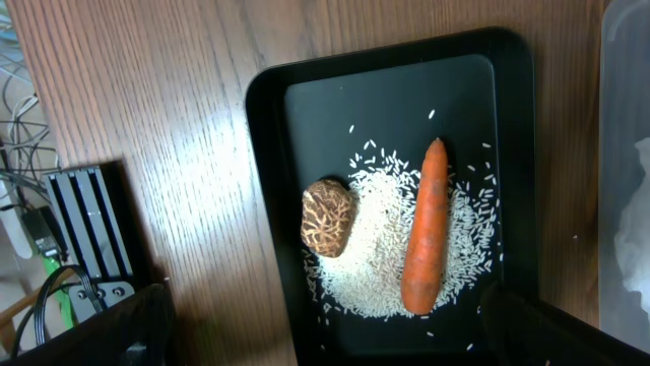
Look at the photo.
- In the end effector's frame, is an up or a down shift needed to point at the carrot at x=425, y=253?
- Down.
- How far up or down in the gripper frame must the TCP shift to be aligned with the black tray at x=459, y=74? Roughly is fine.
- Up by 4 centimeters.
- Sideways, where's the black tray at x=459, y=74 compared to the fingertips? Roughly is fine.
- Right by 10 centimeters.
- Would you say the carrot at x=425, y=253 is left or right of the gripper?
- Right.
